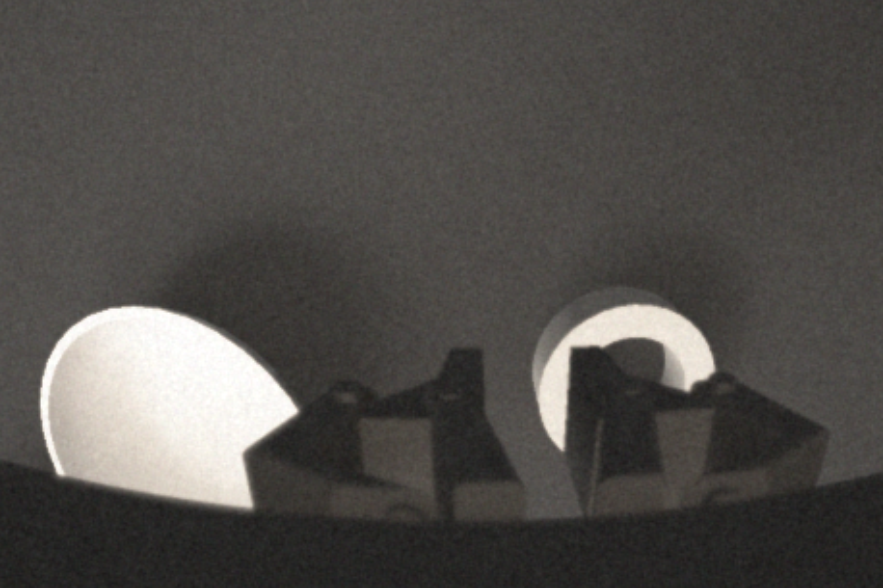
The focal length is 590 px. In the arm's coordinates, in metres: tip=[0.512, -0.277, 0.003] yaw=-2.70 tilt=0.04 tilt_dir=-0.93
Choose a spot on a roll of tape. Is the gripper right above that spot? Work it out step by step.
Roll of tape: at (608, 324)
Spot straight below the gripper: (508, 311)
Error right in the image ≈ 0.025 m
Error up in the image ≈ 0.003 m
Image right, in the arm's axes = (cos(yaw), sin(yaw)) = (cos(-2.70), sin(-2.70)) = (-0.904, -0.427)
Image up, in the arm's axes = (-sin(yaw), cos(yaw)) = (0.427, -0.904)
Move = error right * image right + error up * image up = 0.025 * (-0.904, -0.427) + 0.003 * (0.427, -0.904) = (-0.021, -0.013) m
Goal = tip + move = (0.512, -0.277) + (-0.021, -0.013) = (0.491, -0.290) m
Length of the move = sqrt((-0.021)^2 + (-0.013)^2) = 0.025 m
Lined up (within 0.02 m)? 0.025 >= 0.02, so no
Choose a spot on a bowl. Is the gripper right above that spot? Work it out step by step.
Bowl: at (159, 405)
Spot straight below the gripper: (508, 311)
Error right in the image ≈ -0.113 m
Error up in the image ≈ -0.033 m
Image right, in the arm's axes = (cos(yaw), sin(yaw)) = (cos(-2.70), sin(-2.70)) = (-0.904, -0.427)
Image up, in the arm's axes = (-sin(yaw), cos(yaw)) = (0.427, -0.904)
Move = error right * image right + error up * image up = -0.113 * (-0.904, -0.427) + (-0.033) * (0.427, -0.904) = (0.088, 0.078) m
Goal = tip + move = (0.512, -0.277) + (0.088, 0.078) = (0.600, -0.199) m
Length of the move = sqrt(0.088^2 + 0.078^2) = 0.118 m
Lined up (within 0.02 m)? 0.118 >= 0.02, so no
